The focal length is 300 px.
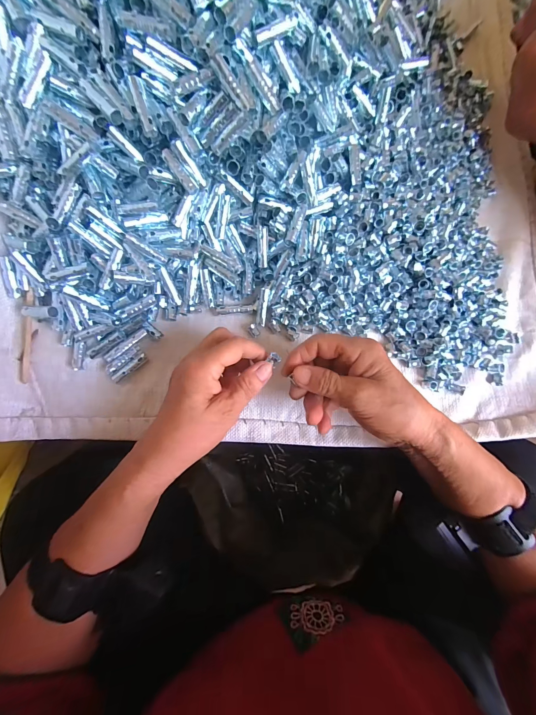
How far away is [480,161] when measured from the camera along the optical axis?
1.236ft

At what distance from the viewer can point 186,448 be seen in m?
0.217

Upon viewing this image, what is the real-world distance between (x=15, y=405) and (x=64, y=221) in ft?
0.589

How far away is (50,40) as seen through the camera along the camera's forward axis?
226mm

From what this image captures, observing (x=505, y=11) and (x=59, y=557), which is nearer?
(x=59, y=557)

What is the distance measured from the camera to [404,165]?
31.7 centimetres

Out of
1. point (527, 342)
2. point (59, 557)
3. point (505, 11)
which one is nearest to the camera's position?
point (59, 557)

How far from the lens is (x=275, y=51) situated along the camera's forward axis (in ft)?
0.834

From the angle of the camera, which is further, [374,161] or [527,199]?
[527,199]

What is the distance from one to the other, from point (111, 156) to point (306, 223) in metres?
0.181

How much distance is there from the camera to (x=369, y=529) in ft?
1.405

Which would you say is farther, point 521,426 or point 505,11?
point 505,11

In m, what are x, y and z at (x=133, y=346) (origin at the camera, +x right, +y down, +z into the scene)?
(-0.133, -0.011, 0.292)

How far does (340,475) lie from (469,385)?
417 mm

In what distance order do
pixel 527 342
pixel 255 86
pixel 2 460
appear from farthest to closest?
pixel 2 460
pixel 527 342
pixel 255 86

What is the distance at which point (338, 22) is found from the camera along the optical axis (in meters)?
0.268

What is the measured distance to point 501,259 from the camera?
13.70 inches

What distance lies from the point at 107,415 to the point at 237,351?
6.05 inches

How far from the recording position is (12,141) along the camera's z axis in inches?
9.40

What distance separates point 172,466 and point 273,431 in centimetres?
11.0

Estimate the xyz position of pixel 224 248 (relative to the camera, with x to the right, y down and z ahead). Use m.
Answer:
(-0.045, -0.112, 0.302)

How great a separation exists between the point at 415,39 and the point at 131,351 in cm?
50.6

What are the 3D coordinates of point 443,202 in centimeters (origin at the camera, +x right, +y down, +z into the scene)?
(20.2, -17.8, 34.0)
